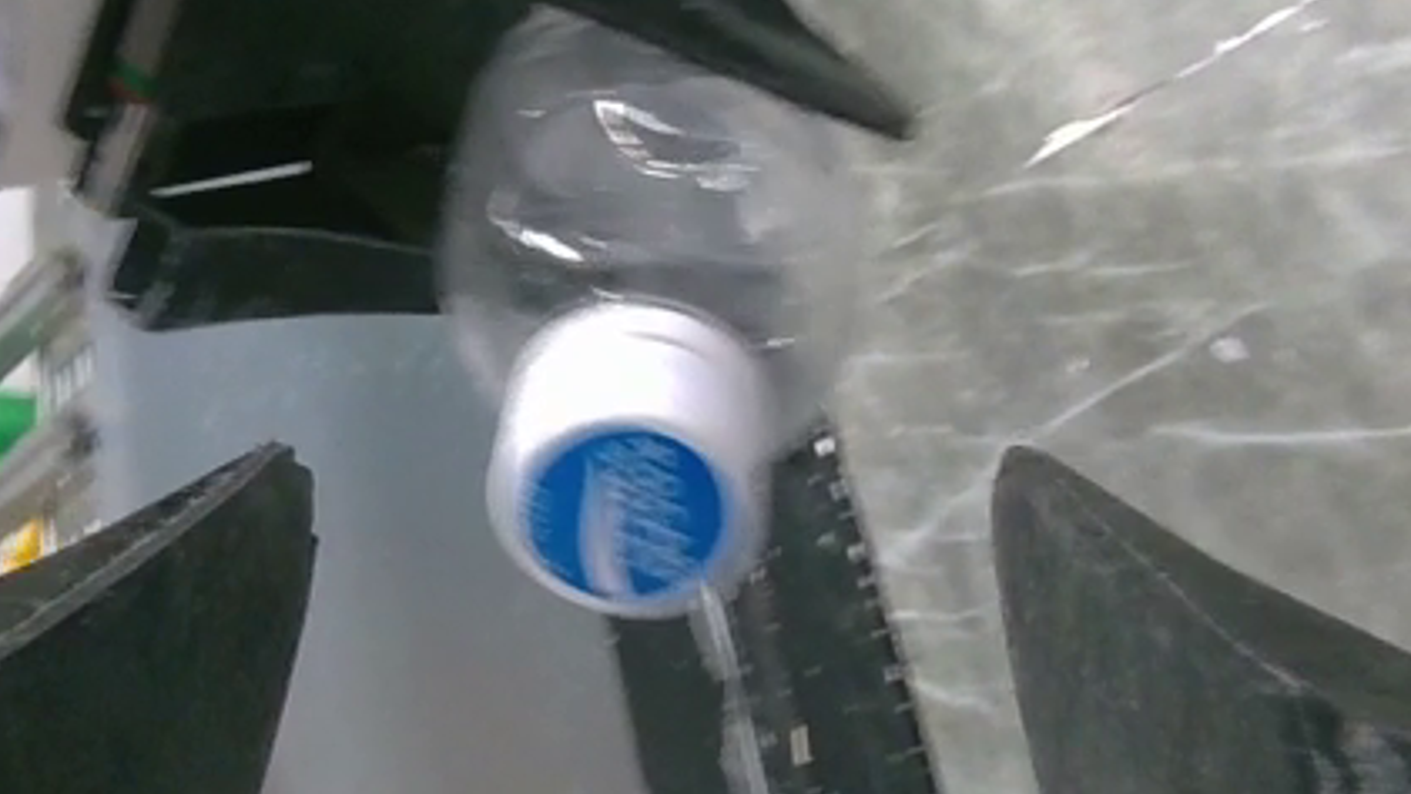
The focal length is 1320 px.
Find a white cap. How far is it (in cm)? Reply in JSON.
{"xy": [631, 443], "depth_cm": 14.3}
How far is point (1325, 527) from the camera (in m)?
0.351
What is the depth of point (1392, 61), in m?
0.361
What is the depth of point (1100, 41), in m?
0.420
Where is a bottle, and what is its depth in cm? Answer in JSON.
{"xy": [648, 252], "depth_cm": 17.1}
